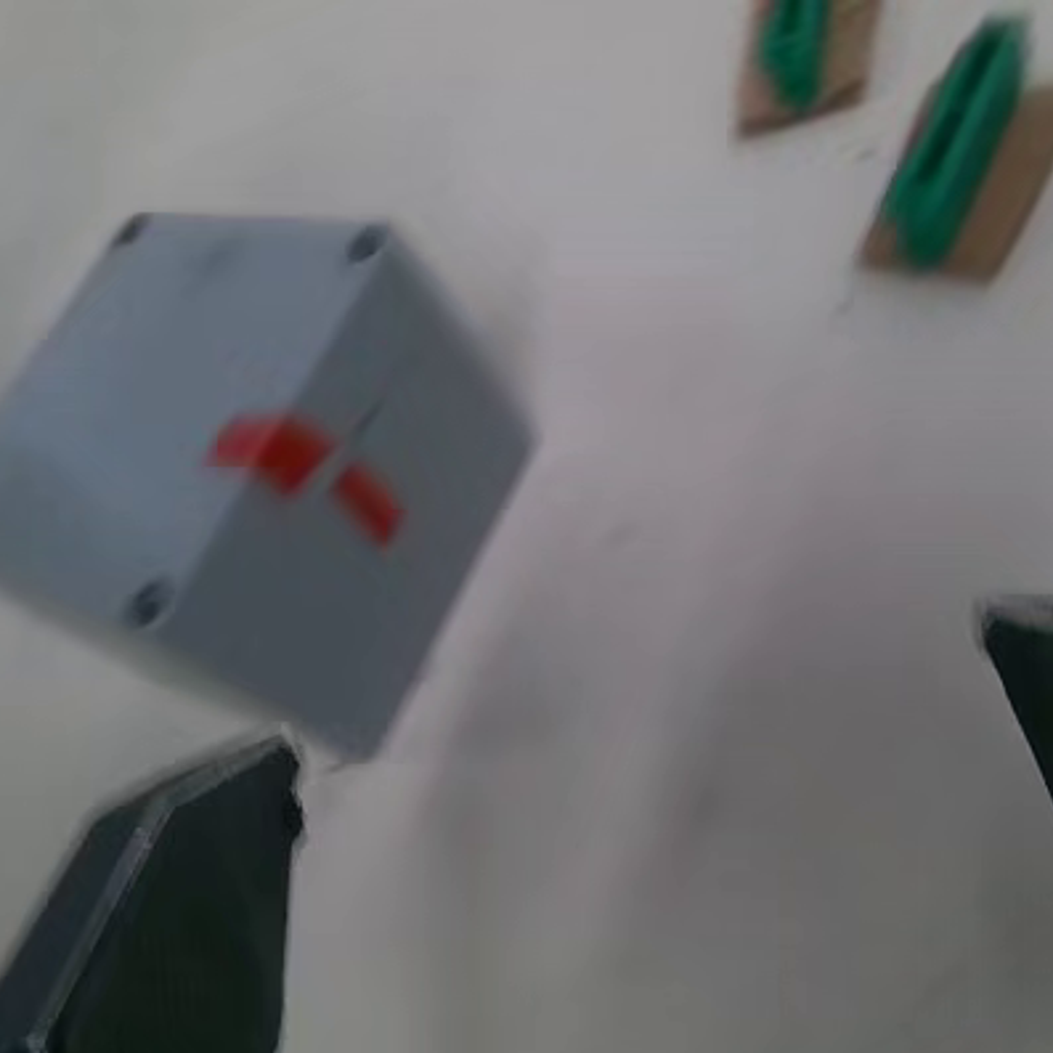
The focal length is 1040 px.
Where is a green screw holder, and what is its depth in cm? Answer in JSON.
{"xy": [948, 160], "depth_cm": 17.1}
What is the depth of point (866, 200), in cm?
19.2
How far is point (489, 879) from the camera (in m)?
0.16
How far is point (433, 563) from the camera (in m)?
0.18
